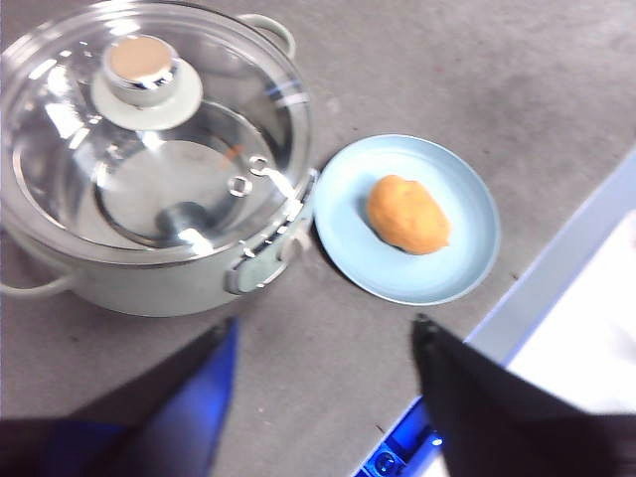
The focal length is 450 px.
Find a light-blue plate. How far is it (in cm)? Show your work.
Pixel: (407, 278)
Edges: (339, 152), (473, 286)
Apparent size = sqrt((473 - 339)^2 + (286 - 152)^2) = 190 px
Physical size: about 20.1 cm
Distance from the camera = focal length * physical size / apparent size = 450 * 20.1 / 190 = 47.6 cm
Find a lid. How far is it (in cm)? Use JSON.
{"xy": [155, 124], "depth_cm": 30.4}
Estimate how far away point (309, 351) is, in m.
0.422
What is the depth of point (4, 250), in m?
0.419
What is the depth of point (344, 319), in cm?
44.0
